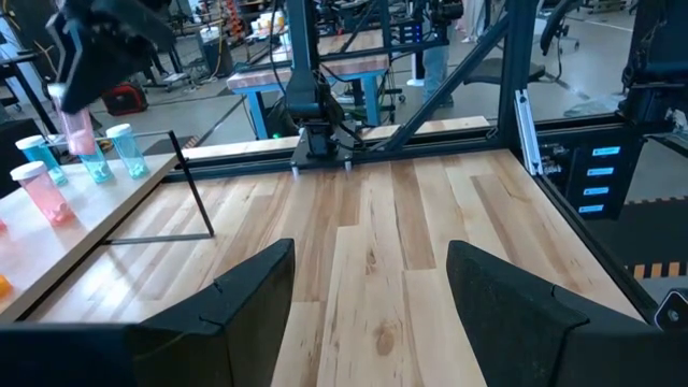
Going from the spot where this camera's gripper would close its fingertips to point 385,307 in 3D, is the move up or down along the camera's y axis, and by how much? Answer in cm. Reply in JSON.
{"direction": "down", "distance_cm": 10.6}

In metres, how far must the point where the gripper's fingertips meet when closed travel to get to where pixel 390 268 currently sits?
0.342

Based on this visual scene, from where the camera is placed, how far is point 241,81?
5.407 ft

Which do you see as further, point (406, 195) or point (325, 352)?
point (406, 195)

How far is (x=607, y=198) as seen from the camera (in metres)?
0.684

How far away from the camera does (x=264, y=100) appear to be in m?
1.861

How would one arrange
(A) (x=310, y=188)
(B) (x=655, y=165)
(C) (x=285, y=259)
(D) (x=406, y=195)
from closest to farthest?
1. (C) (x=285, y=259)
2. (D) (x=406, y=195)
3. (A) (x=310, y=188)
4. (B) (x=655, y=165)

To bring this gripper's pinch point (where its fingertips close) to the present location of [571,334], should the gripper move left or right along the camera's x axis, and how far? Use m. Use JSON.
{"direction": "right", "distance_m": 0.028}

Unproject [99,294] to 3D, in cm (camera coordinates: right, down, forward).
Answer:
(-34.3, 13.6, 47.9)

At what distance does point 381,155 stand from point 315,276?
32.3 centimetres

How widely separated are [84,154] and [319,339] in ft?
1.135

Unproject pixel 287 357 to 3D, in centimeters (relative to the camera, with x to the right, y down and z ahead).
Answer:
(-6.0, 16.5, 35.6)

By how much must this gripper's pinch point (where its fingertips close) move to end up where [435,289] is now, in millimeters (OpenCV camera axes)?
(94, 89, 292)

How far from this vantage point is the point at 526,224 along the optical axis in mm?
473

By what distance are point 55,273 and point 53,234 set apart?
62mm

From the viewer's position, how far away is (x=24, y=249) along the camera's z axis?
0.322 m

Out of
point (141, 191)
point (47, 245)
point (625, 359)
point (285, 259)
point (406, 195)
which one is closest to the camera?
point (625, 359)

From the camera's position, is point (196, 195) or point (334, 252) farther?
point (196, 195)

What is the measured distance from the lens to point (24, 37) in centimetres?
348.2

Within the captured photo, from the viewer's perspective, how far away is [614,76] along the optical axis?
9.944 ft

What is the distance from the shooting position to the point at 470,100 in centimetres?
287.5

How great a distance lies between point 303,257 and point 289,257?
398 millimetres

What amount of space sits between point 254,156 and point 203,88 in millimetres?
4943

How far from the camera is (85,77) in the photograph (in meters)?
0.338

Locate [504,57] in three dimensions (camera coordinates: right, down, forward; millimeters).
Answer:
(270, -237, 590)

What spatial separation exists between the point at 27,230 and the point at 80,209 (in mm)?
48

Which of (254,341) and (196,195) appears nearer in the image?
(254,341)
